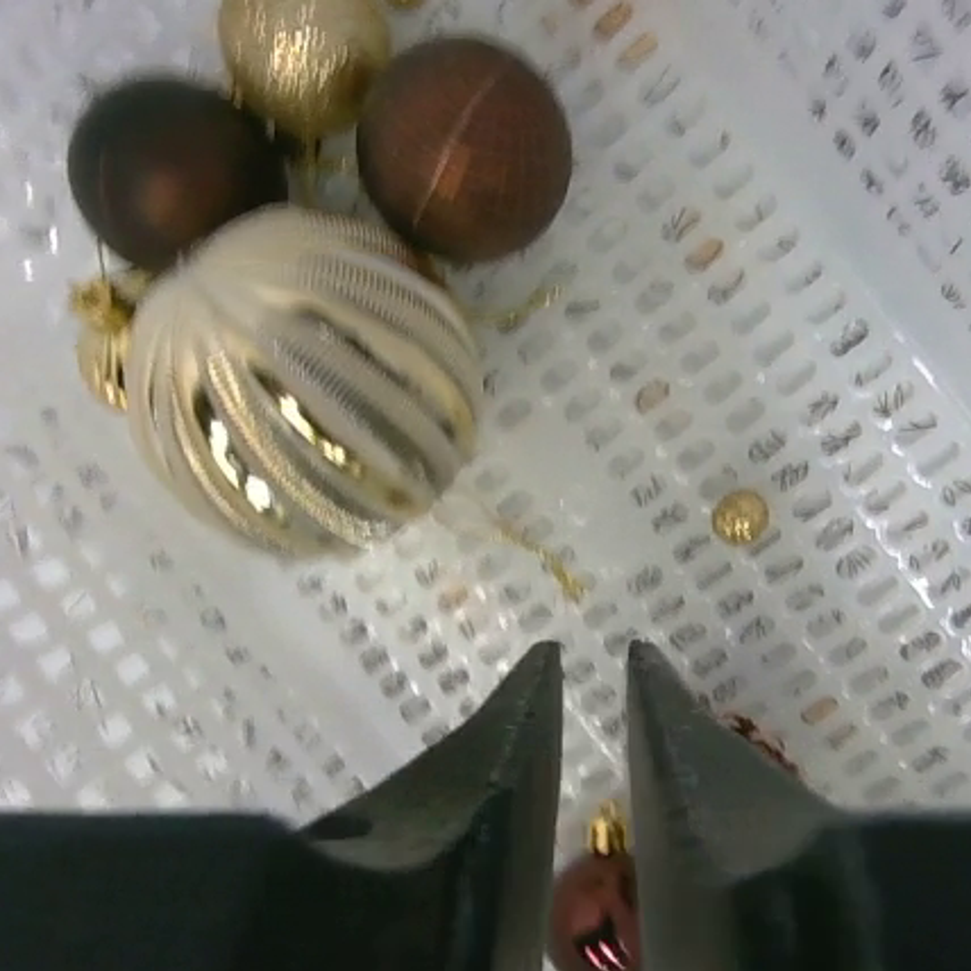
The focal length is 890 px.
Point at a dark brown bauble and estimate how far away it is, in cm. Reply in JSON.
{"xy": [466, 157], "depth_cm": 17.6}
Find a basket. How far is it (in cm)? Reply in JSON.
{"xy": [940, 273], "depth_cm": 20.2}
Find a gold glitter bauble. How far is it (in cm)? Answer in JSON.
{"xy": [305, 57], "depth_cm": 19.3}
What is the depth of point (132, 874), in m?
0.03
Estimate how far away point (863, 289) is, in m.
0.22
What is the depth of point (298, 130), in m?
0.20
